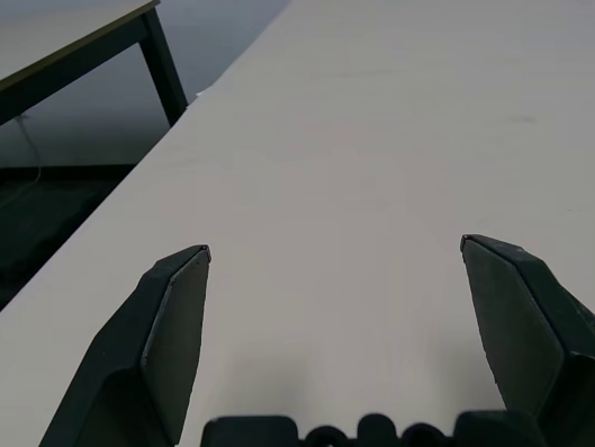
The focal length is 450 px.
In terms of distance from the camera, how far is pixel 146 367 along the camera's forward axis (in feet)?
0.272

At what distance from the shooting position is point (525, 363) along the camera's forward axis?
0.299 ft

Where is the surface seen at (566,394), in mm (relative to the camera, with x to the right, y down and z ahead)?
(50, 32, 80)

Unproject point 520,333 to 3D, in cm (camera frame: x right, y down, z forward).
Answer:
(4.9, 2.4, 9.5)

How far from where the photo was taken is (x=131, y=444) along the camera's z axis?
83mm

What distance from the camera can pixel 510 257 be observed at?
0.107 m

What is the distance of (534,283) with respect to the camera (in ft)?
0.318

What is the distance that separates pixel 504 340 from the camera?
10.2 centimetres

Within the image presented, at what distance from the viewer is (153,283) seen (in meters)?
0.101

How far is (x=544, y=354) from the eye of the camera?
8.5cm

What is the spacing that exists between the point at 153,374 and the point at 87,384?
1.4 centimetres

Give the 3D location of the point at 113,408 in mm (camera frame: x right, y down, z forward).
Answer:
(-33, 33, 78)

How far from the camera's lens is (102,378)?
0.247 feet
